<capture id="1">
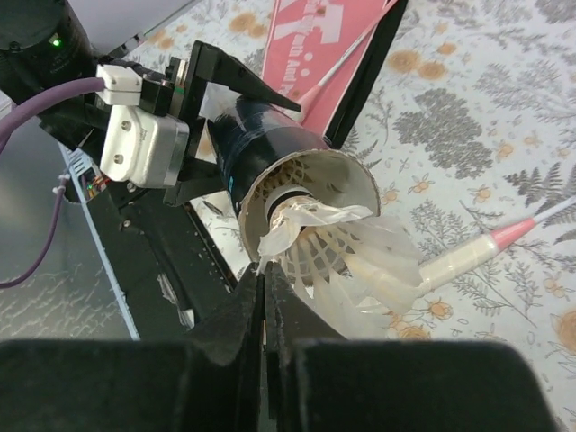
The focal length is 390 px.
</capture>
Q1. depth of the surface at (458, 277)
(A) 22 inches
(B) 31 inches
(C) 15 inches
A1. C

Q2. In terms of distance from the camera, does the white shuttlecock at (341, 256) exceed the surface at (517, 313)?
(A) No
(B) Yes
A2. A

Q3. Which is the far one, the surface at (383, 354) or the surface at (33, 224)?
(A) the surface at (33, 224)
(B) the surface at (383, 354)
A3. A

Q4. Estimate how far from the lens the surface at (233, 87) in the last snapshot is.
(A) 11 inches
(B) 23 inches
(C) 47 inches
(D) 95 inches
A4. A

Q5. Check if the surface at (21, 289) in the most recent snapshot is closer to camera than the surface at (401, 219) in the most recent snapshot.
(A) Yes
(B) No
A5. B

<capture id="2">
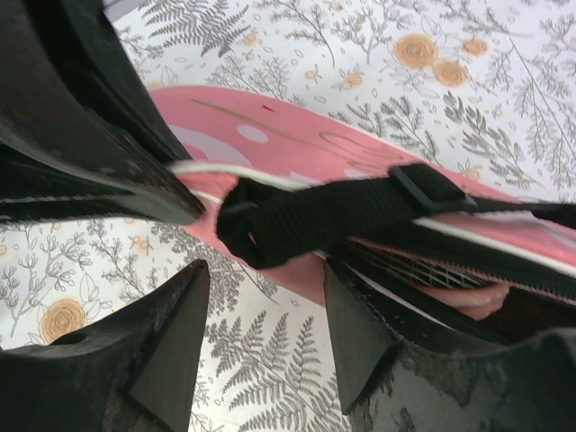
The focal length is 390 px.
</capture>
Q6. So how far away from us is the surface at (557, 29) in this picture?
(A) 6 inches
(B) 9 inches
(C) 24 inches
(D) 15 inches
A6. D

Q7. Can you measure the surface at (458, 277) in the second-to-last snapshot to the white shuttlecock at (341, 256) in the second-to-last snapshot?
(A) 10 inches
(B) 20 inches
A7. A

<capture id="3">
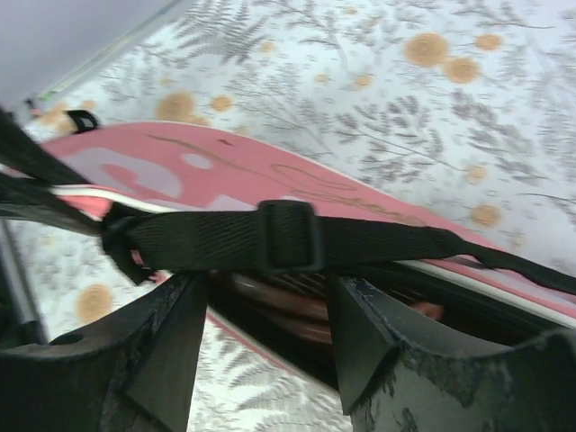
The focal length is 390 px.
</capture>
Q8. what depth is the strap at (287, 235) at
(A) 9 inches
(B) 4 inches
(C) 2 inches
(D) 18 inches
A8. B

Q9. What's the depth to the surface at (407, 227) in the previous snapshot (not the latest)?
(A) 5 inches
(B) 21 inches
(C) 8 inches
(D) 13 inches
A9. A

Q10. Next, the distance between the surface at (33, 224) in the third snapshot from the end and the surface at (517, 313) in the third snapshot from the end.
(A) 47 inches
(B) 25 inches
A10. B

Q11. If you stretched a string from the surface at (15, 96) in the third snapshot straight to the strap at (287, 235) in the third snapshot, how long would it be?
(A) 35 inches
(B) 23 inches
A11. B

